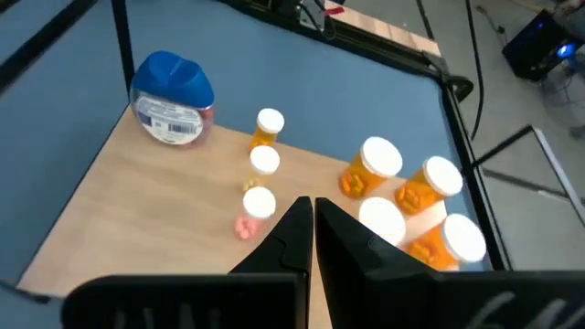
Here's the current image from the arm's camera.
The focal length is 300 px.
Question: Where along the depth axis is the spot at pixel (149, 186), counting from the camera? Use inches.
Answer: Maybe 11 in.

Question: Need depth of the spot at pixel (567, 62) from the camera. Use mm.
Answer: It's about 2883 mm away.

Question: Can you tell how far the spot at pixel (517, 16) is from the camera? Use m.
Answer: Estimated at 3.71 m.

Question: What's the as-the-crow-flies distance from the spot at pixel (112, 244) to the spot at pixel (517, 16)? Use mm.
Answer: Just about 4969 mm.

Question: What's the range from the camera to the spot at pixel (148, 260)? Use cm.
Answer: Estimated at 25 cm.

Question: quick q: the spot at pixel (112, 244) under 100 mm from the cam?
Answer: Nope

